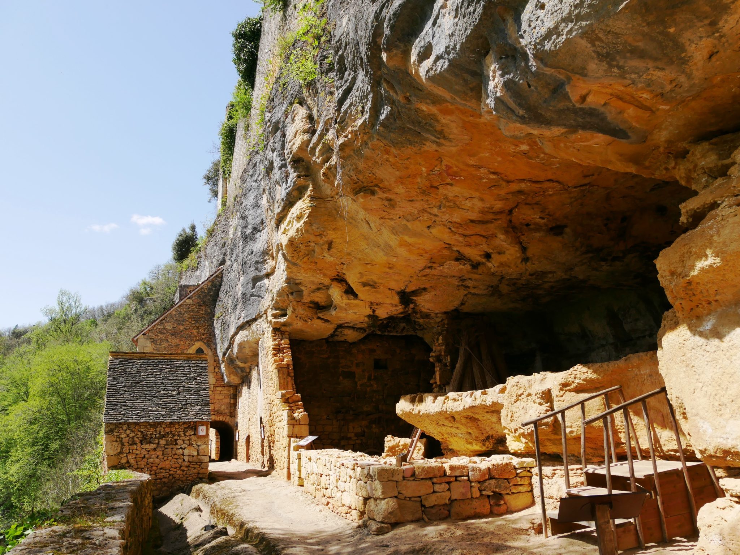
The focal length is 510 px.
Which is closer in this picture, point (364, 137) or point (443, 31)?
point (443, 31)

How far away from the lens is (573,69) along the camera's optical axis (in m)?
3.36

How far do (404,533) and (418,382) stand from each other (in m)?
7.93

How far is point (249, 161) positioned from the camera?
1267cm

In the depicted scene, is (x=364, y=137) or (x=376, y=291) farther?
(x=376, y=291)

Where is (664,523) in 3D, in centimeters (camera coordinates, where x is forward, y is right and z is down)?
(402, 232, 194)

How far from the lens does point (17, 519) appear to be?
12.9 m

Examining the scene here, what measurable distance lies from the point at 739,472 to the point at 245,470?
1181 cm

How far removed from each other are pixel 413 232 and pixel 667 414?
13.2 feet

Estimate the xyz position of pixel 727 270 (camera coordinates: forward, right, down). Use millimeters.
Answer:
(3074, 2155, -45)

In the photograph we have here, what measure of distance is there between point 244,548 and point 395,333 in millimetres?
7339

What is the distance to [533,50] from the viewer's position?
11.1 feet

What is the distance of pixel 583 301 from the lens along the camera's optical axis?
9.08 metres

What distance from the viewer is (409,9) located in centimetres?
427

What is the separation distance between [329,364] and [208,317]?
8.20 m

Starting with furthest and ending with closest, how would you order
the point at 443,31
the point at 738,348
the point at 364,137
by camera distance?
the point at 364,137
the point at 443,31
the point at 738,348

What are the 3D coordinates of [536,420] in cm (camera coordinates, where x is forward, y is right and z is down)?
(478, 156, 133)

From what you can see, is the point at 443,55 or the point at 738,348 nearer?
the point at 738,348

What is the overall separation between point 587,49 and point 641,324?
6007mm

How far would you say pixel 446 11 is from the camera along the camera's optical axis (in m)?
3.92

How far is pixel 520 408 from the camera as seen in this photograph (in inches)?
250

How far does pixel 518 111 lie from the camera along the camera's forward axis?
3891mm

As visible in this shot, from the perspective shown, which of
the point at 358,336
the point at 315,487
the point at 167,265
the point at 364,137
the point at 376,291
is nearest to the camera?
the point at 364,137
